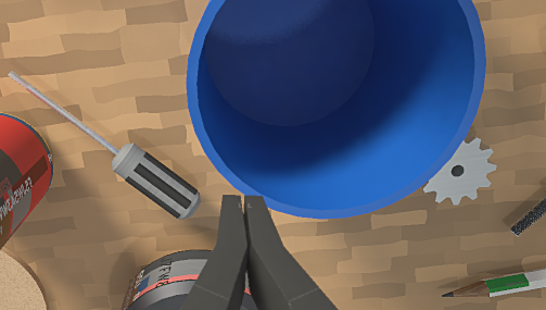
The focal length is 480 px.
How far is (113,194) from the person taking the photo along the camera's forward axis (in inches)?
9.32

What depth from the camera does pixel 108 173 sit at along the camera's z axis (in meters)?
0.232

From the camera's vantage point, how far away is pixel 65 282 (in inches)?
9.90

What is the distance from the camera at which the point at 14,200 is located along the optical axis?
17.9cm

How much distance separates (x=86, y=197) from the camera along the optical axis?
0.236 meters

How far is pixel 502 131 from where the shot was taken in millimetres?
247

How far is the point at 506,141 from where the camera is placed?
0.250 meters

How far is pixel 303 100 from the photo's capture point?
0.227 meters
